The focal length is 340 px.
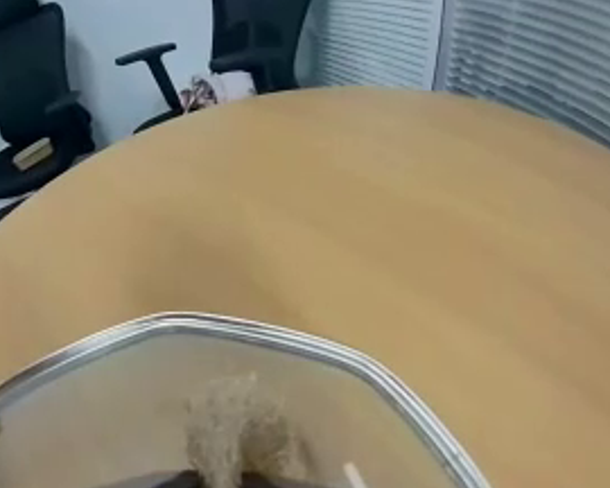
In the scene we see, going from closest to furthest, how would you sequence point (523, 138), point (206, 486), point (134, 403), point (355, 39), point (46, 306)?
point (206, 486)
point (134, 403)
point (46, 306)
point (523, 138)
point (355, 39)

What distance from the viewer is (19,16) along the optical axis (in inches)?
43.60

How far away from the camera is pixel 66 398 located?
15.2 cm

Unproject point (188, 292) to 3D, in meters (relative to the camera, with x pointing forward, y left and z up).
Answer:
(0.224, 0.080, -0.033)

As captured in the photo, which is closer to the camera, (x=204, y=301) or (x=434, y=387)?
(x=434, y=387)

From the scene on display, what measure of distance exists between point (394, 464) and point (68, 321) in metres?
0.224

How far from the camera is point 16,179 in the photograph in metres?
1.038

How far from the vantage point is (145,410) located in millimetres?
154

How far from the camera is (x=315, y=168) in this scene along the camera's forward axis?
36.4cm

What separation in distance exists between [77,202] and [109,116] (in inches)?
67.64

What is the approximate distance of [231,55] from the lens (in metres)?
0.885

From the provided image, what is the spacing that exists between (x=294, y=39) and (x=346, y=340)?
3.962 feet

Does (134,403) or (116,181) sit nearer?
(134,403)

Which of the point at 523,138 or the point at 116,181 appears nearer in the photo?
the point at 116,181

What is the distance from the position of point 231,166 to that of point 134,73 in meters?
1.697

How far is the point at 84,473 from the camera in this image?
0.124m

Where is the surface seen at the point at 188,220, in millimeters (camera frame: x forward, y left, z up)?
(290, 101, 23)

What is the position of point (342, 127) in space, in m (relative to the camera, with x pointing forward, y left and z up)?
(0.450, -0.050, 0.150)

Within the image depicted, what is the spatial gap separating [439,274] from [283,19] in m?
1.207

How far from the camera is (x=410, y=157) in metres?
0.394

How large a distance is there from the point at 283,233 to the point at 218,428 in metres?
0.189

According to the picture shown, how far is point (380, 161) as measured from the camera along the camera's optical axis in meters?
0.381

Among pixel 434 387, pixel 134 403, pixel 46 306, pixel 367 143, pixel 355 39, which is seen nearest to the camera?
pixel 134 403
